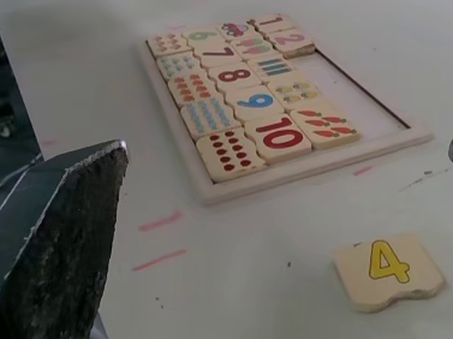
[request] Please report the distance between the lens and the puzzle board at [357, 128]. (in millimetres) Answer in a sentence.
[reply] The camera is separated from the puzzle board at [357, 128] by 257 mm.
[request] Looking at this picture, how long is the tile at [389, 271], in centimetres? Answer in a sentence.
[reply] At full length, the tile at [389, 271] measures close to 3.6 cm.
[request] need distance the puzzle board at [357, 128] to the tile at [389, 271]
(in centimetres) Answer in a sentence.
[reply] Measured in 3D, the distance from the puzzle board at [357, 128] to the tile at [389, 271] is 9.5 cm.
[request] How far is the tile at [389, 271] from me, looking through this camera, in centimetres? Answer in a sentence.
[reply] The tile at [389, 271] is at a depth of 17.9 cm.
